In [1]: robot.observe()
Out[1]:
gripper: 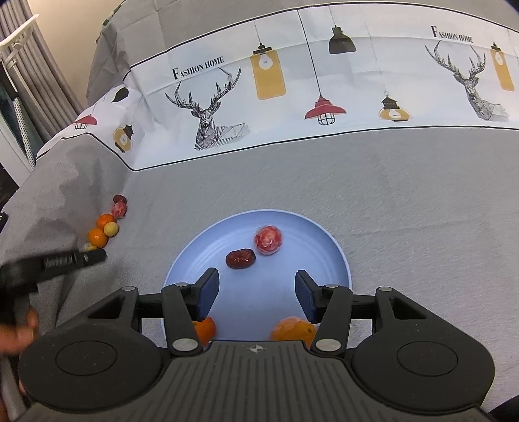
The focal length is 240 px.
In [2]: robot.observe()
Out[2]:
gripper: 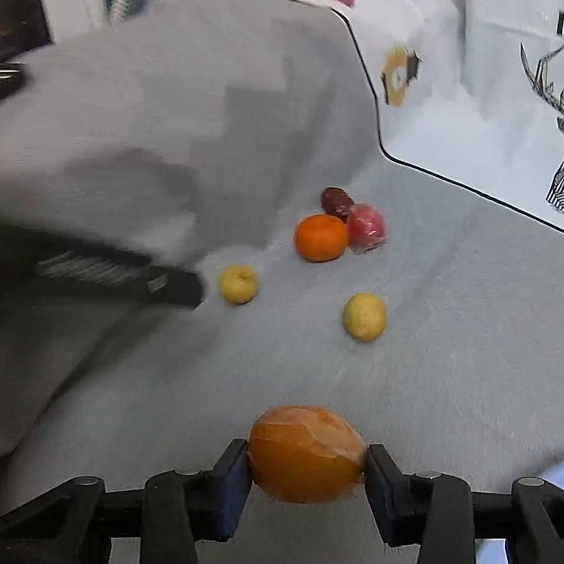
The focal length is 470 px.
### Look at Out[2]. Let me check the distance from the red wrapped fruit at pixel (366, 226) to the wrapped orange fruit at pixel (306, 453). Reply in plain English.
23cm

